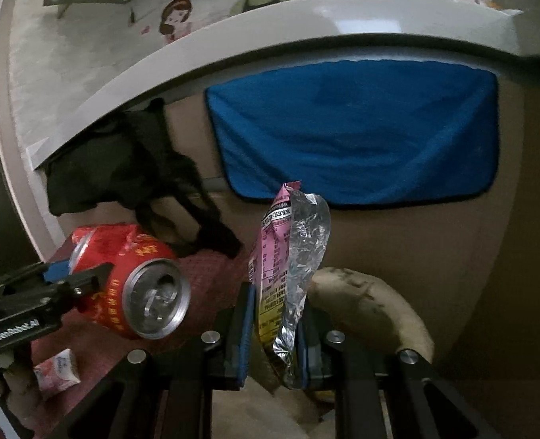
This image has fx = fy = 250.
How far off is the point at (379, 328) from the foil snack wrapper at (294, 259), in centimeters? Return JSON.
Answer: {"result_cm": 21.4}
How far off is the point at (411, 399) from the point at (399, 278), in centimeters? Return JSON.
Answer: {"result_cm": 31.5}
How far off is the point at (103, 156) from the point at (374, 280), in centimeters? Return JSON.
Answer: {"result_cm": 50.5}
How far off is the point at (401, 68) from the point at (164, 213), in centimeters? Return JSON.
Answer: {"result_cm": 43.0}
What's the camera depth reading for the point at (103, 156), in centimeters? Return JSON.
Answer: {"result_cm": 38.5}
In this picture, how far from the camera is the point at (401, 68), in centimeters? Return JSON.
Answer: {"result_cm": 18.9}
Assess if the point at (164, 213) is at a larger distance from the camera than the foil snack wrapper at (294, 259). Return JSON.
Answer: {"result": true}
Judge whether the point at (374, 280) lies more than 44 centimetres away from the camera. Return JSON.
Answer: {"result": false}
